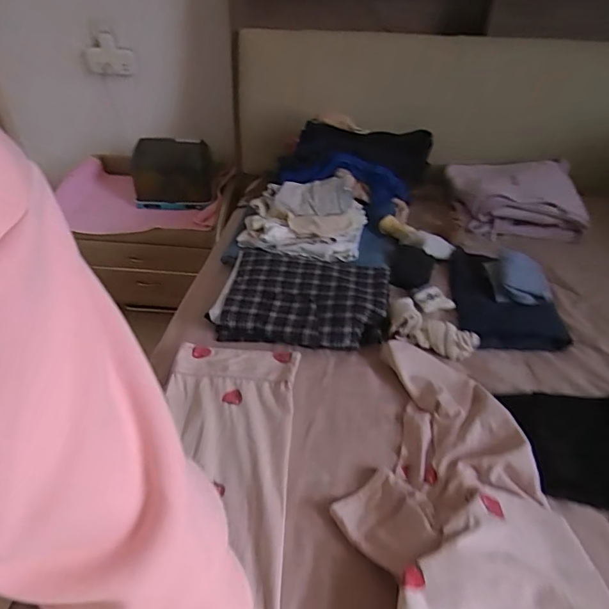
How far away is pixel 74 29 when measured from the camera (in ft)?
4.97

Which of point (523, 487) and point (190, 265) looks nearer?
point (523, 487)

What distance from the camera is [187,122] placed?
65.36 inches

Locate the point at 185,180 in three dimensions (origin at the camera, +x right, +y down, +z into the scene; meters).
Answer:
(-0.399, -0.414, 1.505)

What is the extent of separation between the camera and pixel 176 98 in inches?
63.10

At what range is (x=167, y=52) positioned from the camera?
1469 mm

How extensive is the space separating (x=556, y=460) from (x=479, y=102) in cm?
102.9

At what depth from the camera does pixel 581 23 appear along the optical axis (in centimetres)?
92.4

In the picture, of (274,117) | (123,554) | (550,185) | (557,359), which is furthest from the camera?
(274,117)

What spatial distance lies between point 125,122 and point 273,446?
1585 millimetres

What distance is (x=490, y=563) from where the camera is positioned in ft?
1.49

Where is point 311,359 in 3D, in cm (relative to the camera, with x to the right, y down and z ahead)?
(1.1, 9.1, 74.3)

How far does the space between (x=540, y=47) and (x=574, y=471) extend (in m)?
0.92

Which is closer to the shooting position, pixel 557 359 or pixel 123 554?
pixel 123 554

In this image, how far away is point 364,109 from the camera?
147.3 centimetres

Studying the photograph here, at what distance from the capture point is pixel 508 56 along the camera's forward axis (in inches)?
42.08

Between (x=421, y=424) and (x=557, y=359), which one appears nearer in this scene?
(x=421, y=424)

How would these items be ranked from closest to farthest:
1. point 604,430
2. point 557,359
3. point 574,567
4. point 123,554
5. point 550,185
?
point 123,554
point 574,567
point 604,430
point 557,359
point 550,185

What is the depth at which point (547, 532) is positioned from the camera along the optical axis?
501 millimetres

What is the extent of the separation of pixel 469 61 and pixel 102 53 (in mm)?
1179

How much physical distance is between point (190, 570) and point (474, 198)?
0.96 m

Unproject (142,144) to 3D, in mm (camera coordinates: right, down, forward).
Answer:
(-538, -529, 1493)

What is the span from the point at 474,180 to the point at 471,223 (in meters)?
0.15
